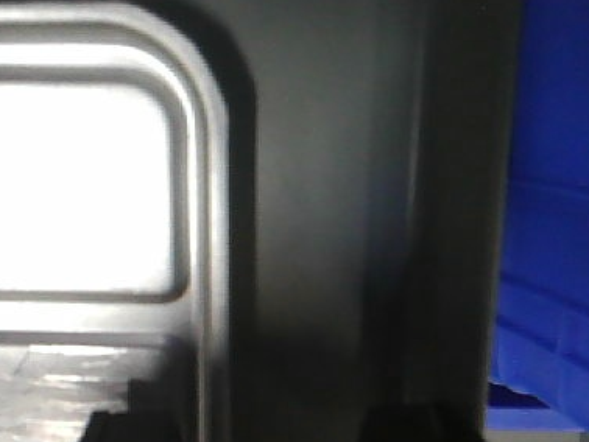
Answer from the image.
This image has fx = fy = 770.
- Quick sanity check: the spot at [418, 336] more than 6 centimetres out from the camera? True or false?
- true
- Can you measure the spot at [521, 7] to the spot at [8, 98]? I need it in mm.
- 80 millimetres
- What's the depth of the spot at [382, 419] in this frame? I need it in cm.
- 10.5 centimetres
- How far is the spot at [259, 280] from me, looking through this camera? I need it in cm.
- 13.0 centimetres
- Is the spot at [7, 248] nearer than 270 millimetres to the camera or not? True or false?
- true
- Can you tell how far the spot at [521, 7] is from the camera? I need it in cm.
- 12.1 centimetres
